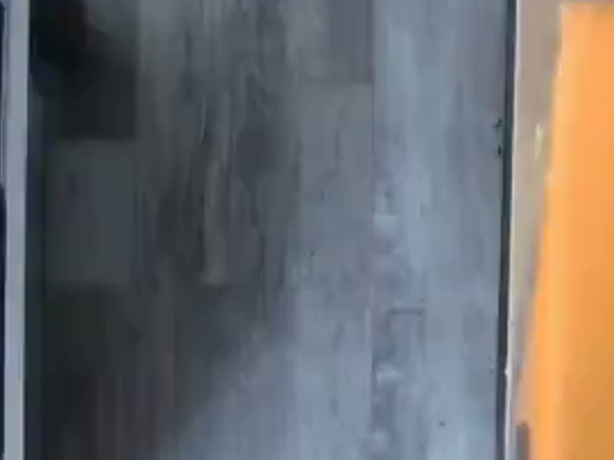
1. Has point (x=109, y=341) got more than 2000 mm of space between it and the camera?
No
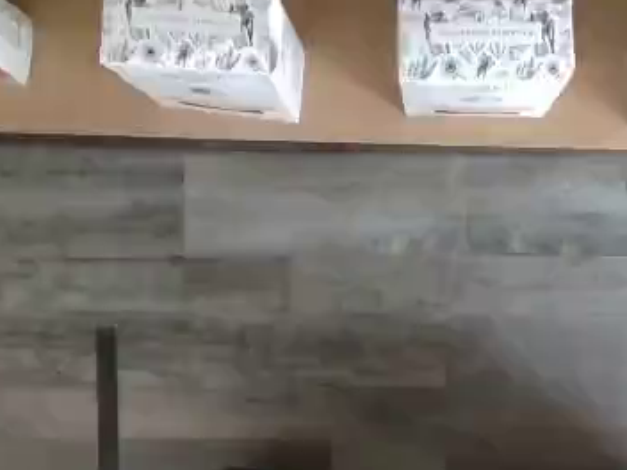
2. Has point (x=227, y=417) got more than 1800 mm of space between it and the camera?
No
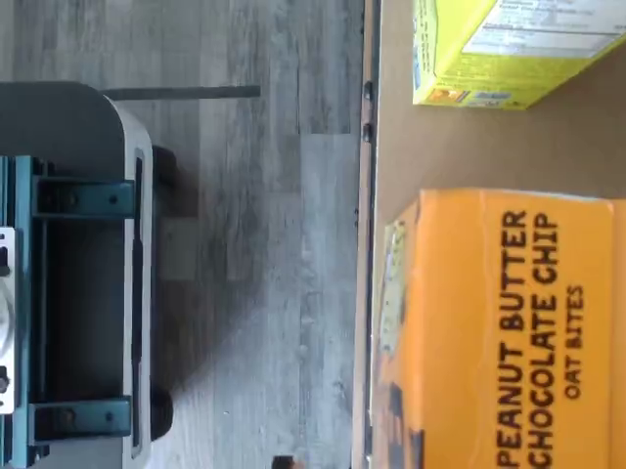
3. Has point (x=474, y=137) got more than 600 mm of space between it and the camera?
No
